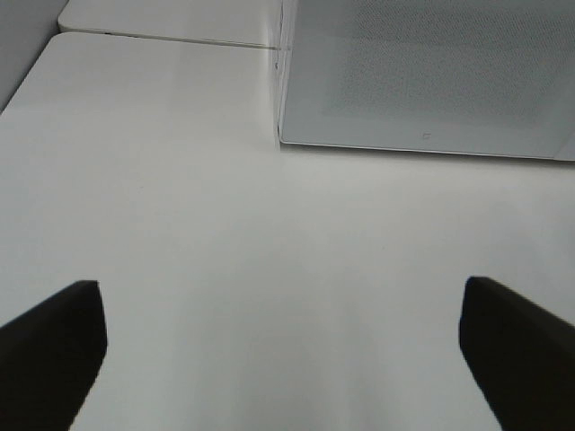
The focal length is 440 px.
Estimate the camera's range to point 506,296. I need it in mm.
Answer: Around 105 mm.
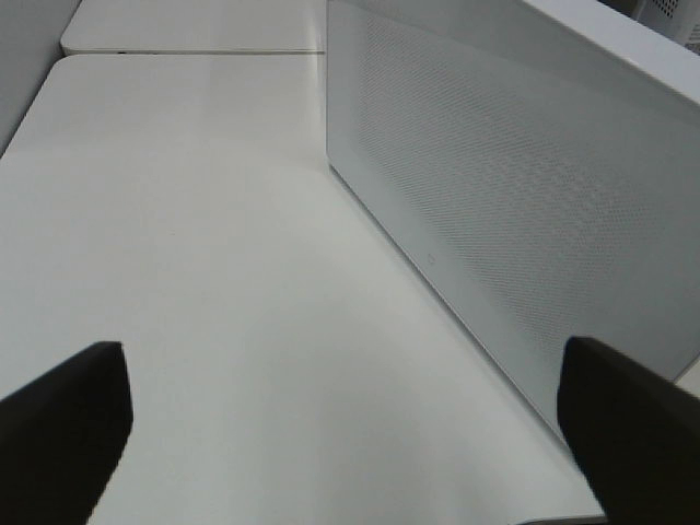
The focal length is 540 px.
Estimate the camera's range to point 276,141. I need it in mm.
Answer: Around 573 mm.
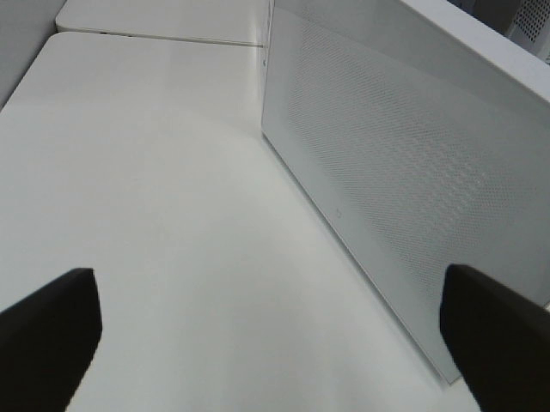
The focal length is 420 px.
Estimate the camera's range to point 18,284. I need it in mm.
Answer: Around 377 mm.
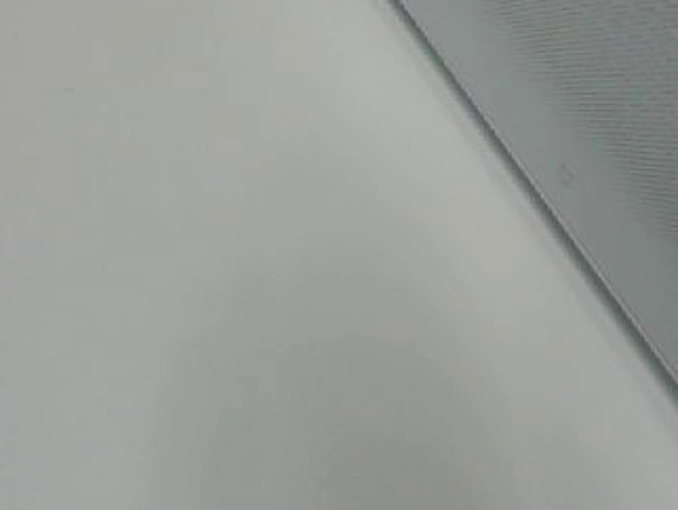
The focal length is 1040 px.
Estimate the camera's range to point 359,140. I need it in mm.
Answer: Around 460 mm.
